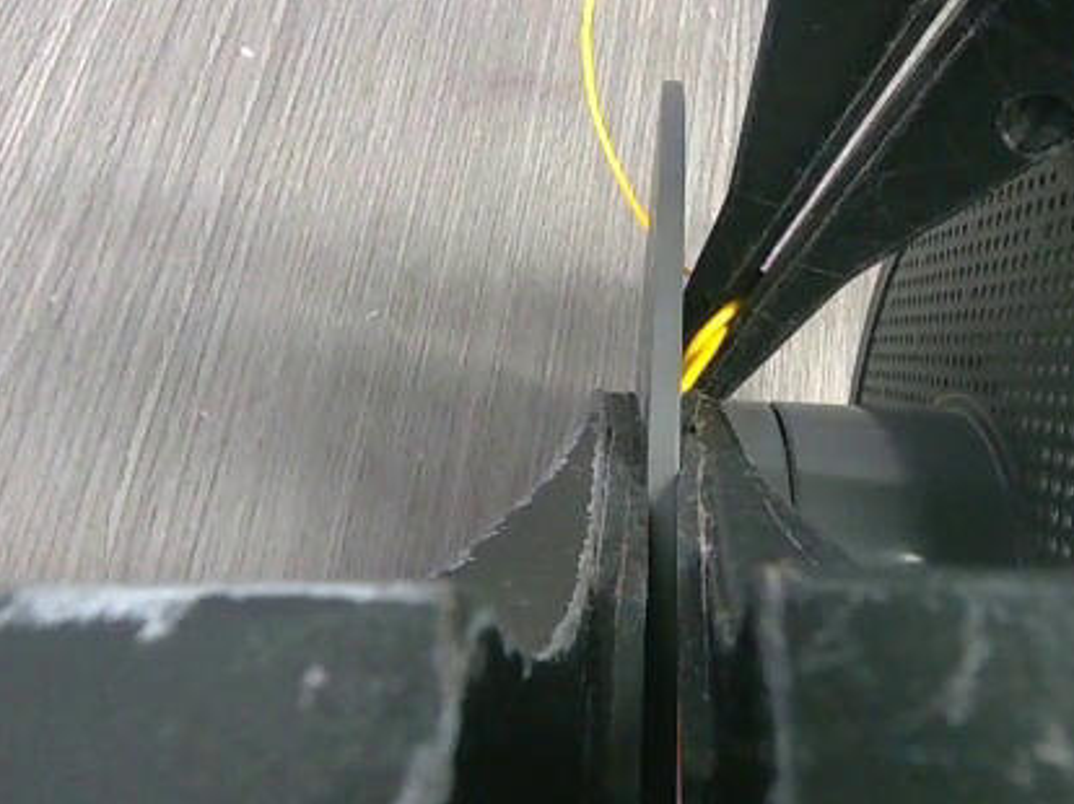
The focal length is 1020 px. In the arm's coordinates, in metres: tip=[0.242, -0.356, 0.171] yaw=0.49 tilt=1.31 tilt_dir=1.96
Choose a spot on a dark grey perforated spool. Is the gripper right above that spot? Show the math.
Dark grey perforated spool: at (1049, 307)
Going straight down, the gripper lands at: (476, 573)
Error right in the image ≈ 0.065 m
Error up in the image ≈ 0.022 m
Image right, in the arm's axes = (cos(yaw), sin(yaw)) = (cos(0.49), sin(0.49)) = (0.882, 0.471)
Image up, in the arm's axes = (-sin(yaw), cos(yaw)) = (-0.471, 0.882)
Move = error right × image right + error up × image up = 0.065 × (0.882, 0.471) + 0.022 × (-0.471, 0.882) = (0.047, 0.050) m
Goal = tip + move = (0.242, -0.356) + (0.047, 0.050) = (0.289, -0.306) m
Length of the move = √(0.047² + 0.050²) = 0.069 m
Lined up (within 0.02 m)? 0.069 ≥ 0.02, so no
